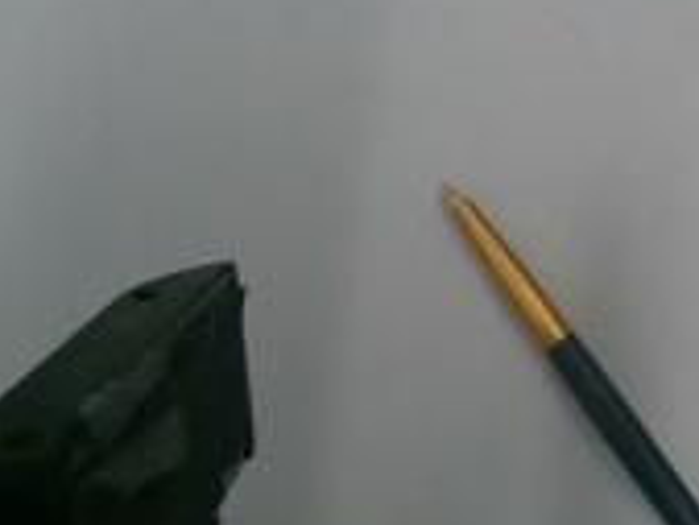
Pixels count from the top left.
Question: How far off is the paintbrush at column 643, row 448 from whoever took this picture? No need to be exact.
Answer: 0.17 m

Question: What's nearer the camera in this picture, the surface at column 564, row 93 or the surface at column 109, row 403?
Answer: The surface at column 109, row 403

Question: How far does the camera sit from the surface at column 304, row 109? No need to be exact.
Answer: 0.20 m

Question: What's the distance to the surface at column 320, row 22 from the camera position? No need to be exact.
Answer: 0.20 m

